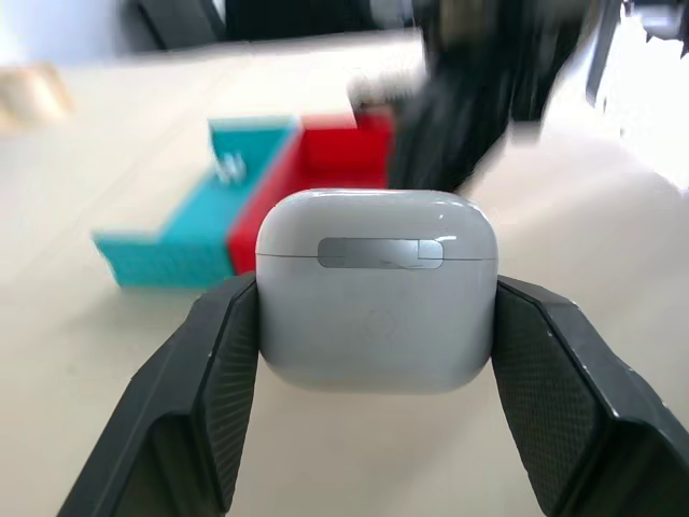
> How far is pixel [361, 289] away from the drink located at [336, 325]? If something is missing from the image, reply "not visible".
not visible
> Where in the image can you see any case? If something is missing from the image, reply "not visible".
[377, 285]
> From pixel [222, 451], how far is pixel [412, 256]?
50 millimetres.
